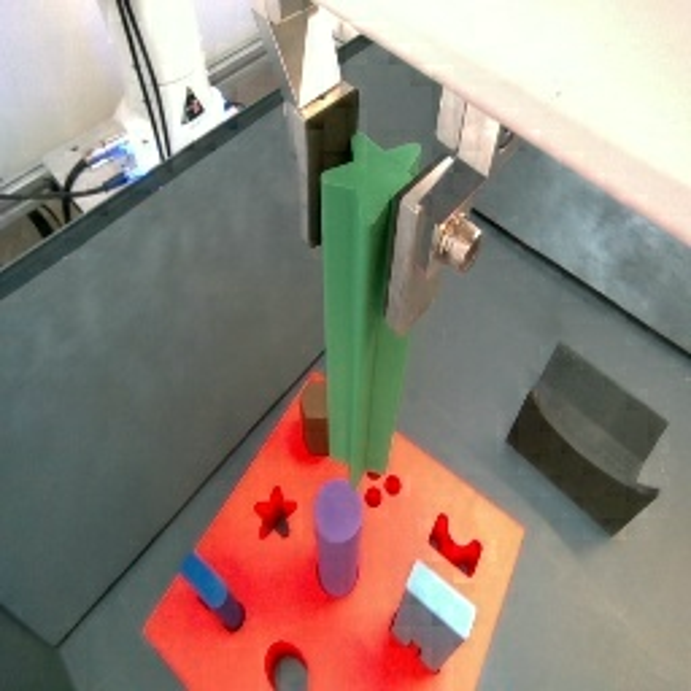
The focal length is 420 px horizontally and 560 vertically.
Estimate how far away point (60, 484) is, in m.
0.368
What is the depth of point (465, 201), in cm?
11.4
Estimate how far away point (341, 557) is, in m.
0.283
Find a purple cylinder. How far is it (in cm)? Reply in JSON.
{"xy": [336, 508], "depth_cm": 27.5}
